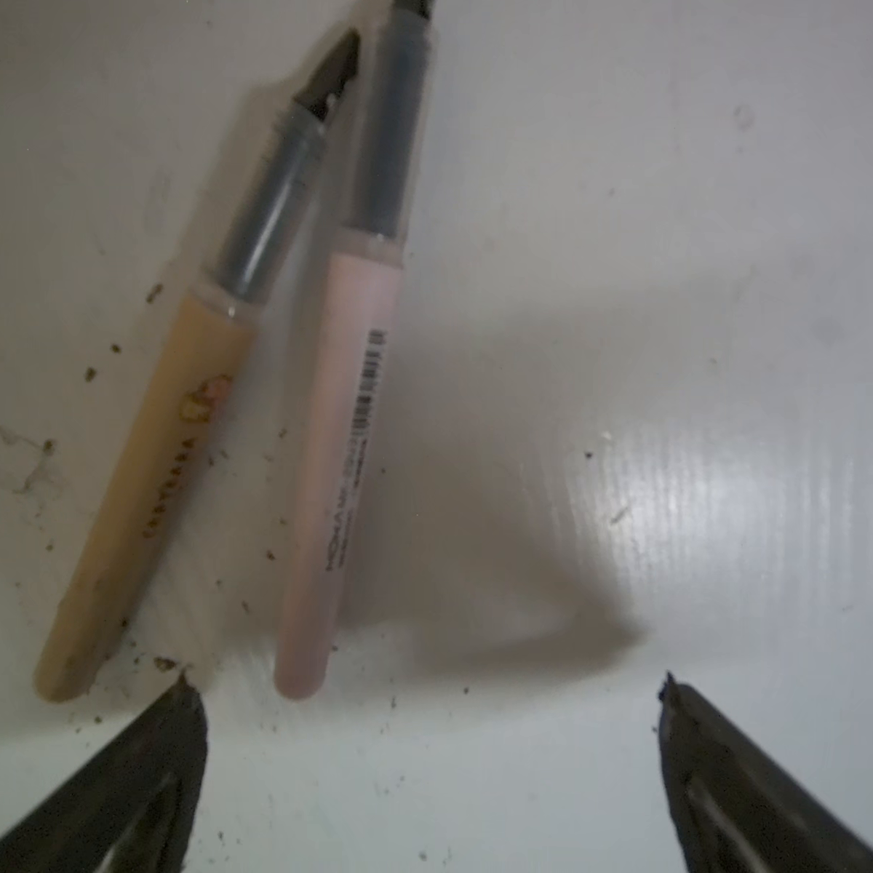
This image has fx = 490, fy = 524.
How far forward must the end effector still travel before its fingertips come level with the tan pen near column 159, row 468 in cm? Number only.
1.0
Which horizontal and vertical shift centers the end effector on the tan pen near column 159, row 468 in cm? Number only. Count left and down as positive.
[4.5, -4.6]
